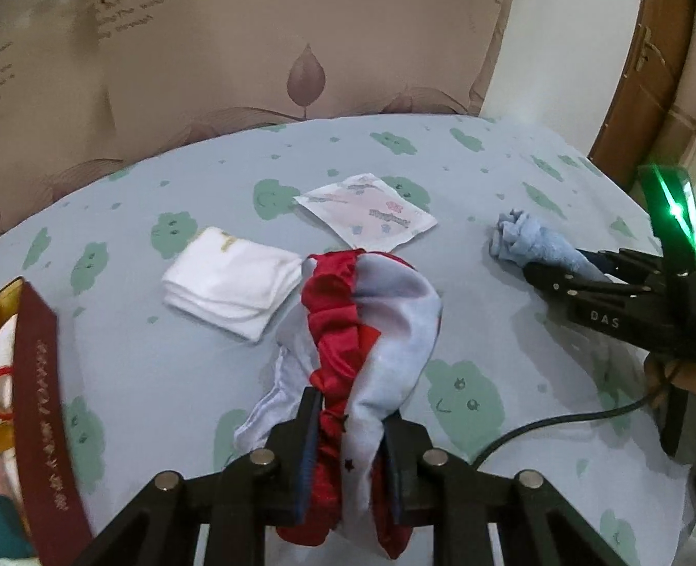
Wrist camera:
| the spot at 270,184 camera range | 0.293 m |
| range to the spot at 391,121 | 0.417 m |
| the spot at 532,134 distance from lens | 0.492 m |
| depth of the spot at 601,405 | 0.157 m |
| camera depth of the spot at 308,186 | 0.293 m |
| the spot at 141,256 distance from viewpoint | 0.225 m |
